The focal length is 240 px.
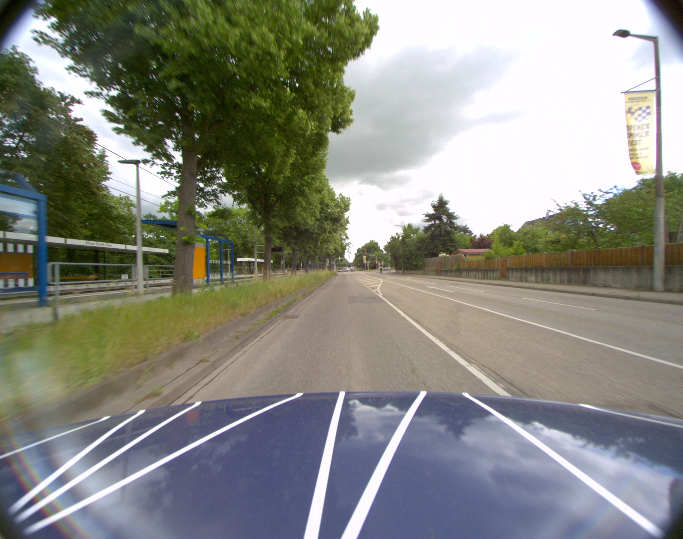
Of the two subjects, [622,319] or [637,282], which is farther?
[637,282]

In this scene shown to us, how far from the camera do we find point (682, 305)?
7.76 metres

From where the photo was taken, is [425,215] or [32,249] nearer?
[32,249]

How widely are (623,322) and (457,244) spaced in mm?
38253

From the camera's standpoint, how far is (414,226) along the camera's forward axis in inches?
2139

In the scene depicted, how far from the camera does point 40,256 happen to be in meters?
4.80

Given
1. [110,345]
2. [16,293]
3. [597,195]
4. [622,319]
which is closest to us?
[110,345]

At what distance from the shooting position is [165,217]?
37.0 meters

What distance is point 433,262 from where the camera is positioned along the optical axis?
3798cm

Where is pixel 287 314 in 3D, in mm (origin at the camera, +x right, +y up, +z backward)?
(-1990, -1527, -8569)

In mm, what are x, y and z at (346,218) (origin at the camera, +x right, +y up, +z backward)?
(341, 5451, -24561)

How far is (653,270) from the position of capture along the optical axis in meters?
10.6

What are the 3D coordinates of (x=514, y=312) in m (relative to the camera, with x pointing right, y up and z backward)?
(5.75, -1.36, -8.06)

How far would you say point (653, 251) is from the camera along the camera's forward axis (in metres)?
10.9

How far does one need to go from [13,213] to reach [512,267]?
25.5 metres

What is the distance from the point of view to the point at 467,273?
27017 millimetres

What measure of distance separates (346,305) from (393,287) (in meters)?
9.39

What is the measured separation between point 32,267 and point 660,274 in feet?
66.9

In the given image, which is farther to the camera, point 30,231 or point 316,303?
point 316,303

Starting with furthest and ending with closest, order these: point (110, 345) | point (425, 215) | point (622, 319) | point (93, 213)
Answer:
1. point (425, 215)
2. point (93, 213)
3. point (622, 319)
4. point (110, 345)

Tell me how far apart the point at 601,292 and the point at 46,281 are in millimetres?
19317

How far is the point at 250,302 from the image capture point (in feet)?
25.8

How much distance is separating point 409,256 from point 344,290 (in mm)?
34102
